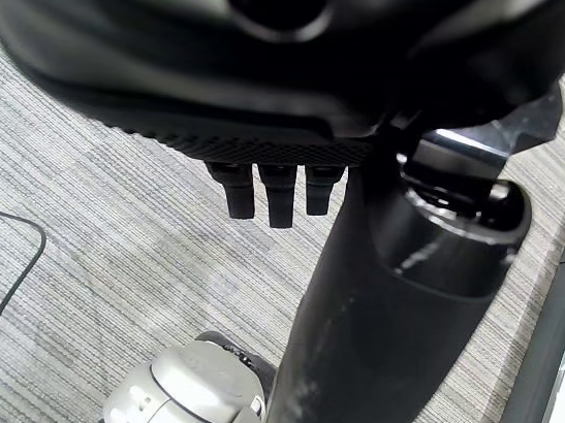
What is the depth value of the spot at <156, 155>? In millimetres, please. 599 mm
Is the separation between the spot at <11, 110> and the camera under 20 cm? no
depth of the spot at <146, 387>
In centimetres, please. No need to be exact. 22 cm
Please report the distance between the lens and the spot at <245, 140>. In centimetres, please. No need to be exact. 8 cm
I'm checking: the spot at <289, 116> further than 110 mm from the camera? no
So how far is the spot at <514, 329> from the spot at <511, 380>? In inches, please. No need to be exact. 4 in
